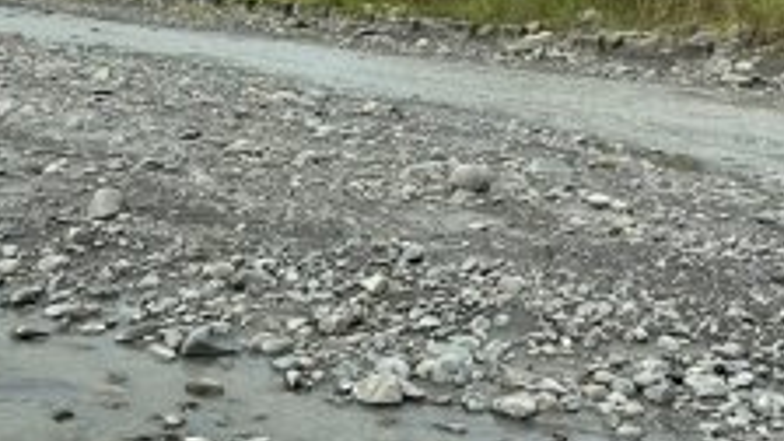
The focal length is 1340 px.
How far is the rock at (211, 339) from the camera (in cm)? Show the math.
Edge pixels: (177, 343), (239, 343)
Physical size ≈ 34.1 cm
Apparent size = 239 − 177 = 62 px
Depth = focal length × physical size / apparent size = 1340 × 34.1 / 62 = 737.0 cm
